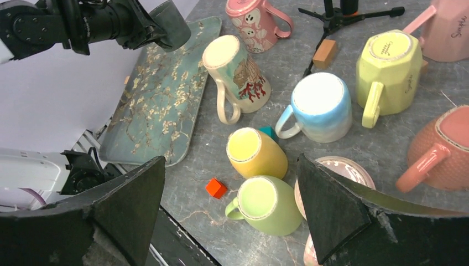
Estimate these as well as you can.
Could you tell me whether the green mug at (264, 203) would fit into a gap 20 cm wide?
Yep.
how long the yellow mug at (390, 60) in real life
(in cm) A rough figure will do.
12 cm.
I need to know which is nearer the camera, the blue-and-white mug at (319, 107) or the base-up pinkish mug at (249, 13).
The blue-and-white mug.
